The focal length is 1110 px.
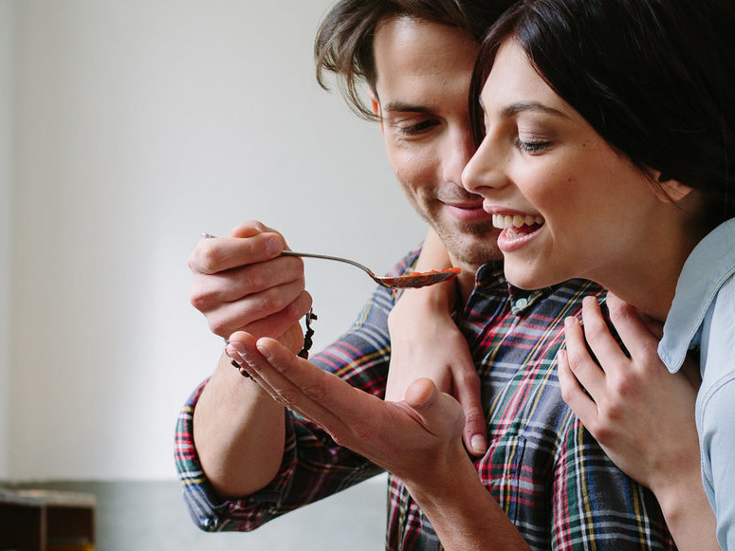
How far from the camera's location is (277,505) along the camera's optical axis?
4.21 ft

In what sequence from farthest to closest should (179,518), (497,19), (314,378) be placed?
(179,518) > (497,19) > (314,378)

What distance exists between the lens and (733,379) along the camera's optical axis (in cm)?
76

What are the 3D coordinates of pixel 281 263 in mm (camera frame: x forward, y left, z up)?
(1082, 82, 11)

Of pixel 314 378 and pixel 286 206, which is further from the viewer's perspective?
pixel 286 206

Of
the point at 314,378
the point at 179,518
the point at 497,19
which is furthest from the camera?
the point at 179,518

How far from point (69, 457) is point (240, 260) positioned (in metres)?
2.49

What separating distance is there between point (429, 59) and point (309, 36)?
2297 millimetres

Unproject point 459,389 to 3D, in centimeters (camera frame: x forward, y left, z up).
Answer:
(111, -9, -11)

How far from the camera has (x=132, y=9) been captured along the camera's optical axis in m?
3.50

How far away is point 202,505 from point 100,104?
7.96 ft

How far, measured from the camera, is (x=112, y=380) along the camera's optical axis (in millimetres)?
3365

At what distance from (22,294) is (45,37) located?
779 millimetres

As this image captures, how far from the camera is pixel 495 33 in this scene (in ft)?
3.40

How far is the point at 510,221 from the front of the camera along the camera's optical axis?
3.34 feet

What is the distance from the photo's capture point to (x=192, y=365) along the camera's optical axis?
335 centimetres

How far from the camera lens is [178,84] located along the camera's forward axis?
11.4 feet

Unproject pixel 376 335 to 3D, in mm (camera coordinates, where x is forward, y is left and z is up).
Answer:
(1361, -12, -73)

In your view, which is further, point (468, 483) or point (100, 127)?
point (100, 127)

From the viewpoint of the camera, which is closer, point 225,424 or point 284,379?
point 284,379

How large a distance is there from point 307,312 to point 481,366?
7.5 inches

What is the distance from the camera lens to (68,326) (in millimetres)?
3394

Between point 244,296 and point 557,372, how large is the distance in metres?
0.31
